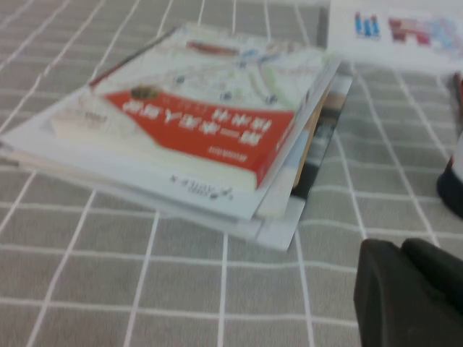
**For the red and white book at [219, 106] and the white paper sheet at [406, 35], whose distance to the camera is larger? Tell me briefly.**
Looks like the white paper sheet.

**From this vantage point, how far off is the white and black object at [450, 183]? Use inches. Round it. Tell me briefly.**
The camera is 13 inches from the white and black object at [450, 183].

